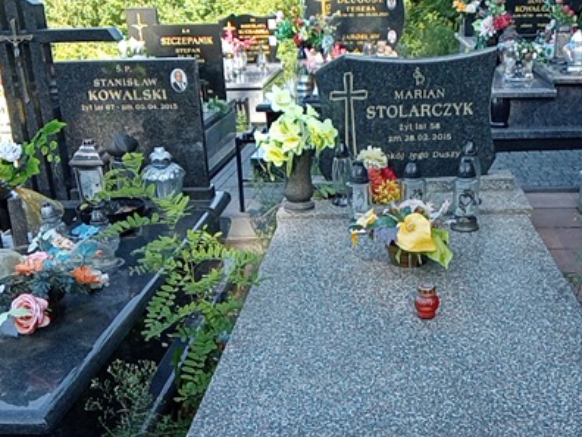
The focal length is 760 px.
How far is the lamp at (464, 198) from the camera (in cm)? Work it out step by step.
Endpoints: (466, 155), (464, 232)
Actual size ≈ 32.6 cm
Apparent size = sqrt((466 - 464)^2 + (232 - 155)^2) = 77 px
Depth = focal length * actual size / apparent size = 760 * 32.6 / 77 = 321.8 cm
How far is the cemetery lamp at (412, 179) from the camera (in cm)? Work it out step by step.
Endpoints: (411, 159), (415, 199)
Actual size ≈ 18.9 cm
Apparent size = sqrt((415 - 411)^2 + (199 - 159)^2) = 40 px
Depth = focal length * actual size / apparent size = 760 * 18.9 / 40 = 359.1 cm
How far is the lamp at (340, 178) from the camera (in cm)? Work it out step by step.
Endpoints: (342, 143), (340, 207)
Actual size ≈ 29.1 cm
Apparent size = sqrt((342 - 340)^2 + (207 - 143)^2) = 64 px
Depth = focal length * actual size / apparent size = 760 * 29.1 / 64 = 345.6 cm
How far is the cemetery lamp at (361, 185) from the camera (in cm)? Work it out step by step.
Endpoints: (358, 158), (359, 216)
Actual size ≈ 26.5 cm
Apparent size = sqrt((359 - 358)^2 + (216 - 158)^2) = 58 px
Depth = focal length * actual size / apparent size = 760 * 26.5 / 58 = 347.2 cm
